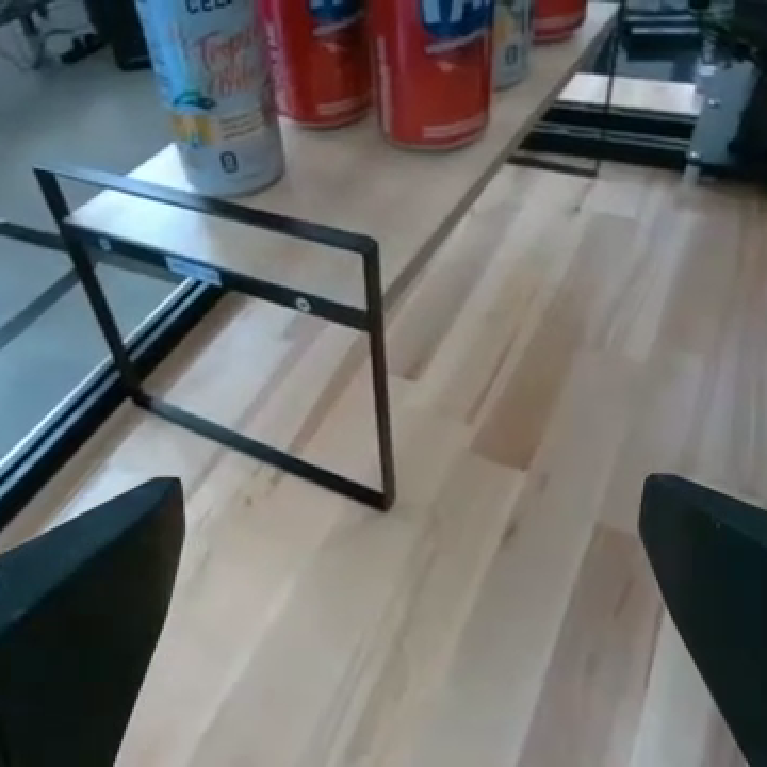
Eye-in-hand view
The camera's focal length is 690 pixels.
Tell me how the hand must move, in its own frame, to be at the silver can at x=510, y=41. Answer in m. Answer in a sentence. The fingertips will meet the silver can at x=510, y=41 after a gripper-frame move of 0.083 m right, 0.112 m up and 0.370 m forward.
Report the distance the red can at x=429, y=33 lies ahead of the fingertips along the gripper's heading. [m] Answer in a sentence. Along where the gripper points, the separation between its tips and the red can at x=429, y=33 is 0.284 m.
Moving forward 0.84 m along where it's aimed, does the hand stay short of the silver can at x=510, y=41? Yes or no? No
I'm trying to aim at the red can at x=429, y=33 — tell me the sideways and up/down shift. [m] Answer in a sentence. To center the red can at x=429, y=33 on the tool axis, the gripper moves 0.025 m right and 0.105 m up.
